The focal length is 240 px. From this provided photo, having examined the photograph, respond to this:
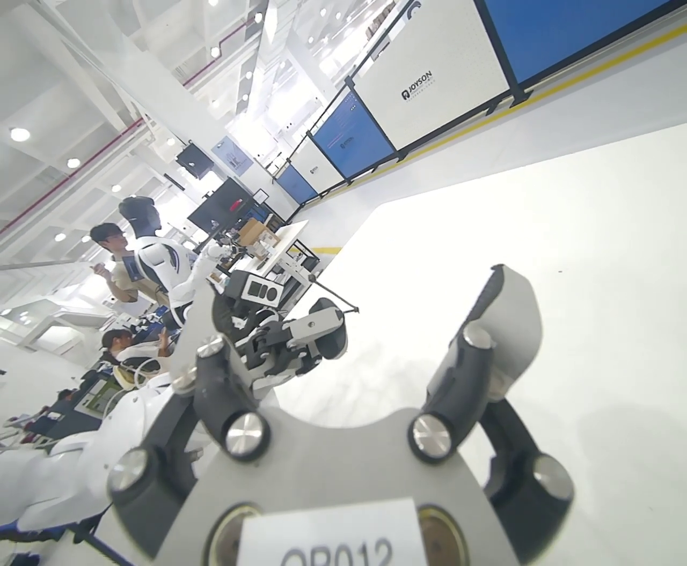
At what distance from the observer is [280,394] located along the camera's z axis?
0.47m

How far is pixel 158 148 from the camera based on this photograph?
411.6cm

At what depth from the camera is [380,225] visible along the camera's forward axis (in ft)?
2.19

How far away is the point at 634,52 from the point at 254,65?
17.494ft

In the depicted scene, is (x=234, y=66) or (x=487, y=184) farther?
(x=234, y=66)

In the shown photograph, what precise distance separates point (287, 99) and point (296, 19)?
3.939 feet

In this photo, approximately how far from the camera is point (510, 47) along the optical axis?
6.038ft

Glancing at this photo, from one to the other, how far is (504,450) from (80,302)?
605.8 centimetres

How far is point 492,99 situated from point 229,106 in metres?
4.76

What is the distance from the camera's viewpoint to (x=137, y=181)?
4335 millimetres

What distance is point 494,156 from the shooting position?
70.09 inches

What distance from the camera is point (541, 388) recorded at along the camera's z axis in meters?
0.21

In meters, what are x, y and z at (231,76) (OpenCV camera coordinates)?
(-2.376, -3.479, 4.390)

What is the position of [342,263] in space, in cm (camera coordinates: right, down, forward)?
(-5.3, -0.5, 68.0)

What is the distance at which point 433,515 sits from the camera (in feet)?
0.16

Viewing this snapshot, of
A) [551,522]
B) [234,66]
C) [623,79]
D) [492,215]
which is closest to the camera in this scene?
[551,522]

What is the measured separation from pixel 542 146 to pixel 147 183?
583.5cm

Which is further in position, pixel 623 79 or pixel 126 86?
pixel 126 86

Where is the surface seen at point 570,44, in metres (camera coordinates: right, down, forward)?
(1.470, -1.546, 1.665)

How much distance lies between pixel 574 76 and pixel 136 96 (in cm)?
431.6

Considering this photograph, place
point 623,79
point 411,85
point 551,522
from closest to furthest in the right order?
point 551,522
point 623,79
point 411,85

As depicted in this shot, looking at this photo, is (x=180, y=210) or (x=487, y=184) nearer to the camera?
(x=487, y=184)

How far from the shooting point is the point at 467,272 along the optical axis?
35.6 centimetres
